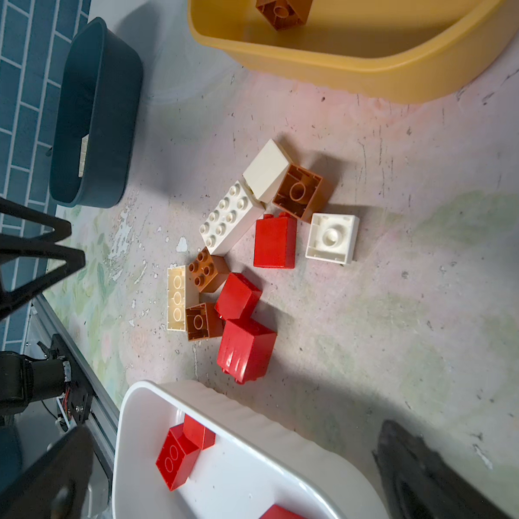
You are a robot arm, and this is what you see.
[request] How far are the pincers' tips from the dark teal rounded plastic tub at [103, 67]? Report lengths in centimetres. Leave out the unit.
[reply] 43.8
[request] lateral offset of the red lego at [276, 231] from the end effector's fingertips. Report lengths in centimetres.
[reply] right: 4.0
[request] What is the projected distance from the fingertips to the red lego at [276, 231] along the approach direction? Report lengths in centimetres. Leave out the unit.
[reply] 16.5
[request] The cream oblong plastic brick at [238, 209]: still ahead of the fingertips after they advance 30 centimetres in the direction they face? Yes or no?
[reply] No
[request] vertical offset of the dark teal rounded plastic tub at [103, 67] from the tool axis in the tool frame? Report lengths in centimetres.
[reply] up: 13.5
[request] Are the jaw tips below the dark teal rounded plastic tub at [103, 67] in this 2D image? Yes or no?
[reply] Yes
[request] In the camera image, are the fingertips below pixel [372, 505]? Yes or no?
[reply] No
